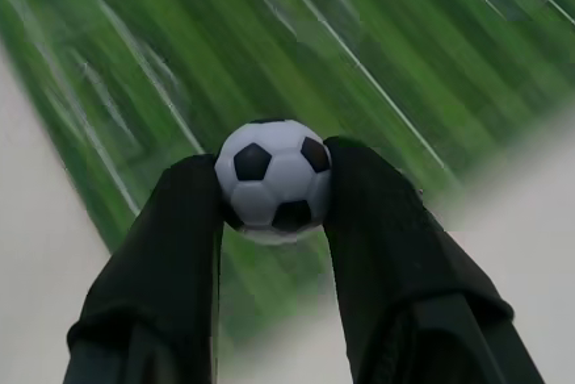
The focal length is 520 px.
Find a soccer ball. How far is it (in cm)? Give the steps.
Location: (276, 180)
Endpoints: (269, 120), (278, 244)
Apparent span = √((278 − 269)² + (244 − 120)²) = 124 px
Physical span ≈ 2.2 cm
Depth = focal length × physical span ÷ apparent span = 520 × 2.2 ÷ 124 = 9.2 cm
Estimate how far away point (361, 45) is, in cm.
21.3
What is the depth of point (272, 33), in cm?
21.2
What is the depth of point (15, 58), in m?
0.198
